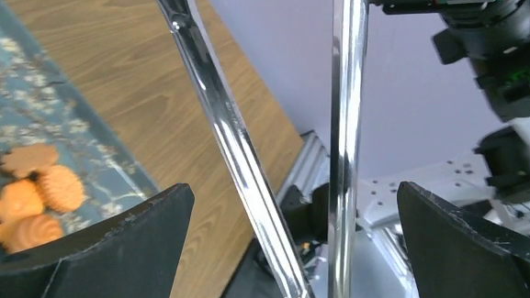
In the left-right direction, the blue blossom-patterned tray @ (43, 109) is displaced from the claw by 26.1 centimeters left.
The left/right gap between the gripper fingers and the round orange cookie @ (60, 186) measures 21.8 centimeters left.
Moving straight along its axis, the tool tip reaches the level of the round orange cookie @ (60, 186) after 10.2 centimeters.
